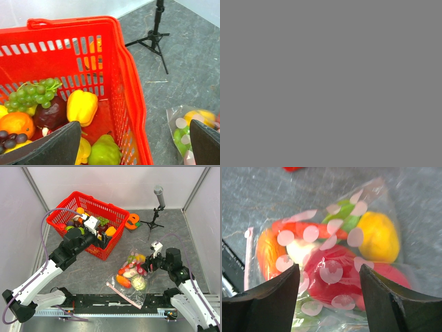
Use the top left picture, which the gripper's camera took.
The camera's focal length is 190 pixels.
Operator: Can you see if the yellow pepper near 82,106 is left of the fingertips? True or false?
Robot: True.
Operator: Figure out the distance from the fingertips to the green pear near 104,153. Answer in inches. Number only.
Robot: 10.2
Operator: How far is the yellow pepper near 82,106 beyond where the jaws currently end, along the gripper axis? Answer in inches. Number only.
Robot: 7.6
